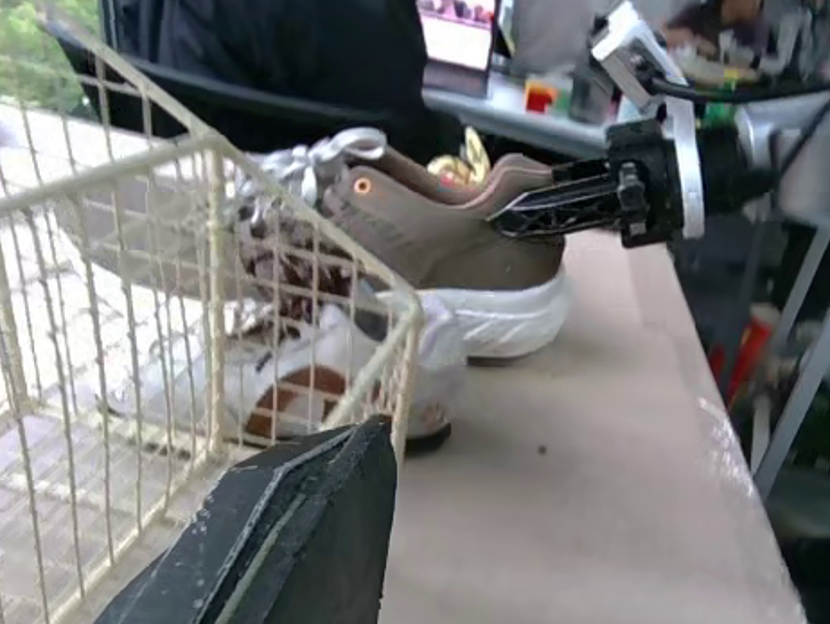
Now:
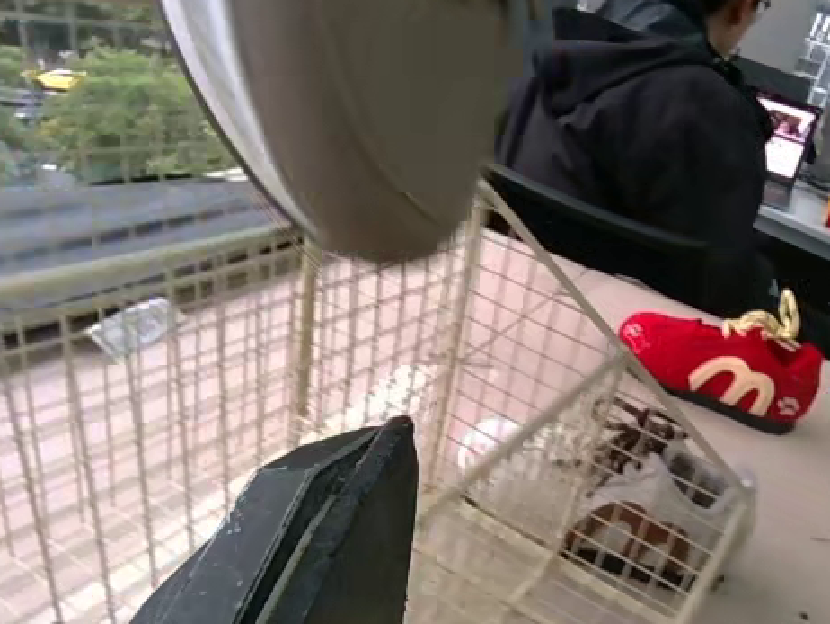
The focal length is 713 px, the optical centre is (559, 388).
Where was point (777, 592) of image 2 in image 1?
[511, 433]
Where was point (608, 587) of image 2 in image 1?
hidden
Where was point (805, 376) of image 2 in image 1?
hidden
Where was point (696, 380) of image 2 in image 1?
hidden
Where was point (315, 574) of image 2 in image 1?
on the gripper
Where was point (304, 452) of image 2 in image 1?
on the gripper
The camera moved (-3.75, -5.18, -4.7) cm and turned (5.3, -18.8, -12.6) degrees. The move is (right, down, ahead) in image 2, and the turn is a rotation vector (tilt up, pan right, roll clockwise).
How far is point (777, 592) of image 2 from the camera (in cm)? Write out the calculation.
In image 1: (511, 433)
Lens distortion: small
Without the rotation = (511, 433) rotated by (-5.3, 18.8, 12.6) degrees = (731, 517)
Parallax in y = 517 - 592 = -75 px
Pixels from centre = 517 - 388 = 129 px
Depth = (focal length · move down - pixels from centre · move ahead) / parallax = (713 · (-5.18) - 129 · (-4.7)) / (-75) = (-3693.34 - (-606.3)) / (-75) = -3087.04 / (-75) = 41.2 cm
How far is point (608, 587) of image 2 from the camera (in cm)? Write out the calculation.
In image 1: hidden, so can't triangulate
Depth ≈ 37.5 cm
